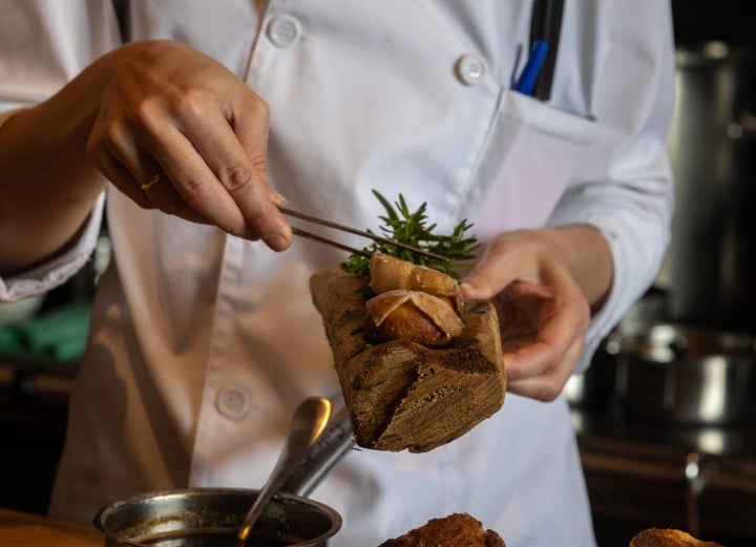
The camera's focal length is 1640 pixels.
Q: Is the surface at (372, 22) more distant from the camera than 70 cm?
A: yes
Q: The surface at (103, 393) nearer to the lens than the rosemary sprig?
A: no
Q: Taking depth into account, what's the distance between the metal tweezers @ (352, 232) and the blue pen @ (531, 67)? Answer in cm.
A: 28.9 cm
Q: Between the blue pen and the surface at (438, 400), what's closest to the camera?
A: the surface at (438, 400)
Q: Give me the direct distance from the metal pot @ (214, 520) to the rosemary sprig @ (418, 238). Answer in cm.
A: 22.9 cm
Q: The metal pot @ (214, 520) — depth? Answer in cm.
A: 88.7 cm
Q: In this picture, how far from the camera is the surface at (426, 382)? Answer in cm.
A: 83.3 cm
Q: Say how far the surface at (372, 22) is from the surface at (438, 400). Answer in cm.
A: 35.6 cm
